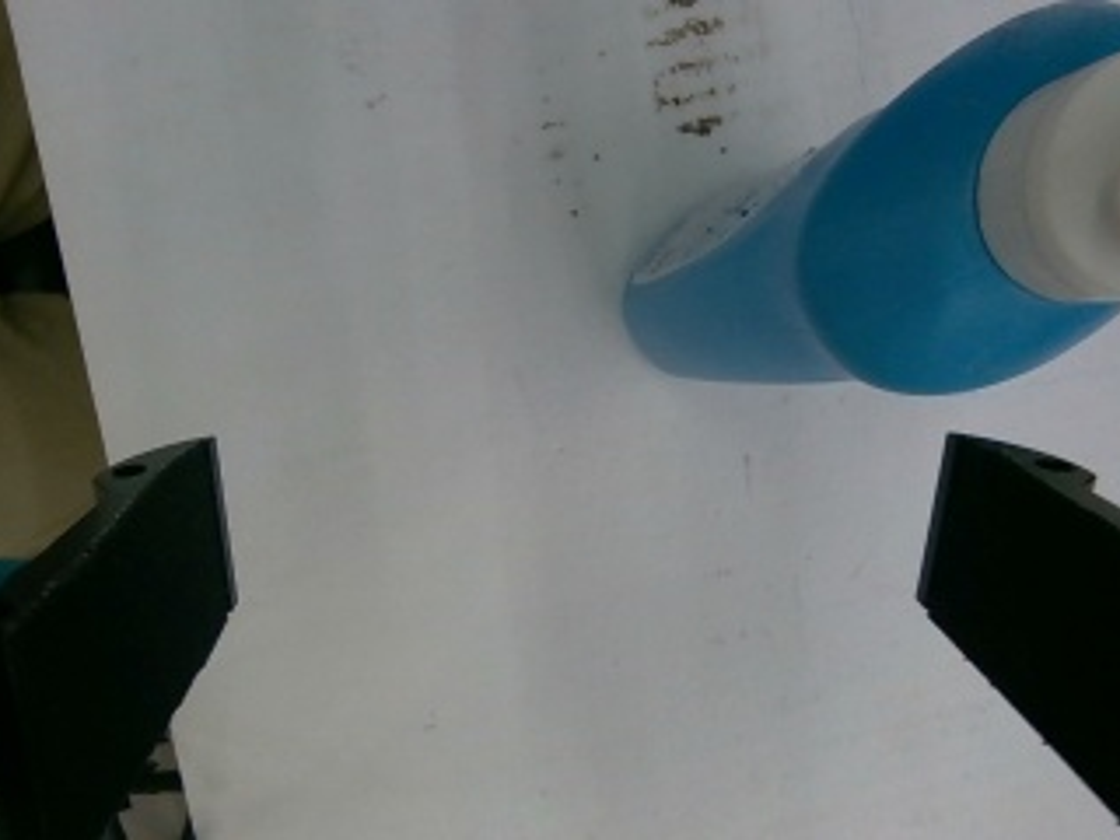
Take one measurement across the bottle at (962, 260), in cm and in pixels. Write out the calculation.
Actual size ≈ 4.8 cm
Endpoints: (891, 106), (1014, 373)
Size in pixels = √((1014 − 891)² + (373 − 106)²) = 294 px
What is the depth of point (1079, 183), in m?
0.092
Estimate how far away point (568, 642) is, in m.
0.297
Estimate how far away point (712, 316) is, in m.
0.185
